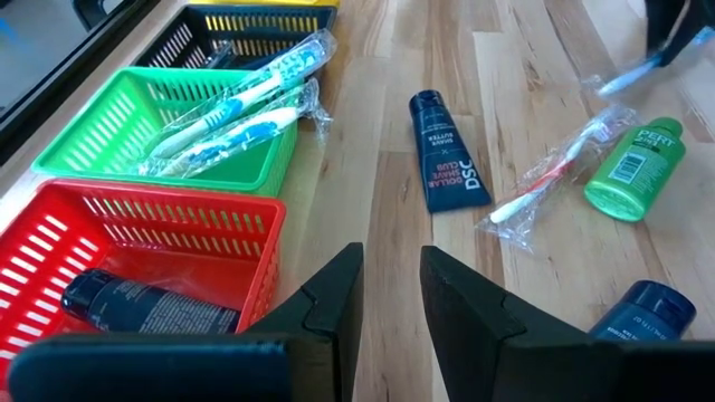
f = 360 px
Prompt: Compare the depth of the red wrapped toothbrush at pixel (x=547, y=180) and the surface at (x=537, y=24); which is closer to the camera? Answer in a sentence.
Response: The red wrapped toothbrush at pixel (x=547, y=180) sits closer.

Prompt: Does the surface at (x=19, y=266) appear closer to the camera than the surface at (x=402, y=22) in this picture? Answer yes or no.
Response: Yes.

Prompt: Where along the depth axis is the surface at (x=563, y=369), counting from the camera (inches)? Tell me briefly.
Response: 1.7 in, roughly.

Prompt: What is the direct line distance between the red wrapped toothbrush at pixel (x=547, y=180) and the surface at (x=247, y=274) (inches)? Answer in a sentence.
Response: I'd say 8.6 in.

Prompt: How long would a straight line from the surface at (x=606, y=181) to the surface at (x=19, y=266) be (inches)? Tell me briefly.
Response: roughly 14.0 in

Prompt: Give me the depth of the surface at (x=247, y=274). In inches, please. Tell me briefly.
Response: Depth: 9.1 in.

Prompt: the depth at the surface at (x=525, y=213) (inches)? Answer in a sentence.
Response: Its depth is about 9.7 in.

